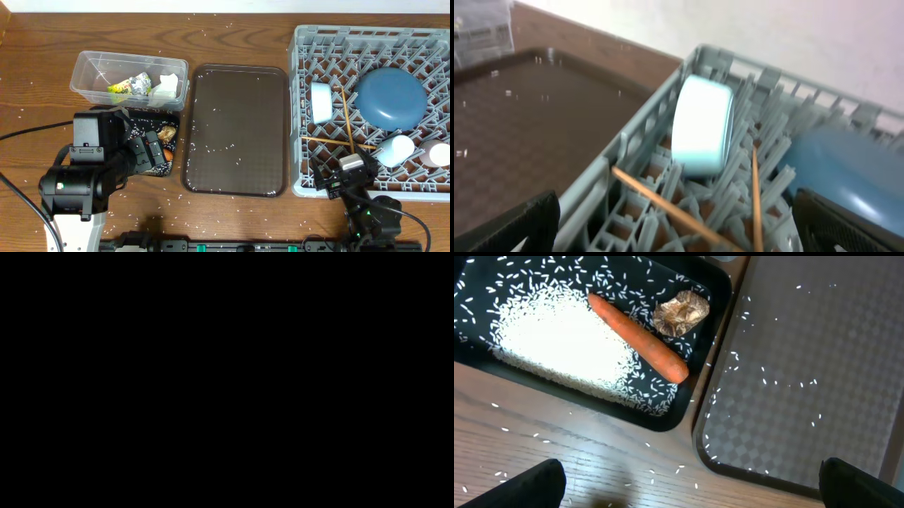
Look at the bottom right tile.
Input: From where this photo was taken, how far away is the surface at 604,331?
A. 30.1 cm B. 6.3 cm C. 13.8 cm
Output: A
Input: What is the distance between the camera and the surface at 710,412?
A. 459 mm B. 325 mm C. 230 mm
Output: B
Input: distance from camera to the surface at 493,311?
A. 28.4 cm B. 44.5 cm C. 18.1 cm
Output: A
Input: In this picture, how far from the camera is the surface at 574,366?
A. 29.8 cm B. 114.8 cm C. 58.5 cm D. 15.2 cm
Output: A
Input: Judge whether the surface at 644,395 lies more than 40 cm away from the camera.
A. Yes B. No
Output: B
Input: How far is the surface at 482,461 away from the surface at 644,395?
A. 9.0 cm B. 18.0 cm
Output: B
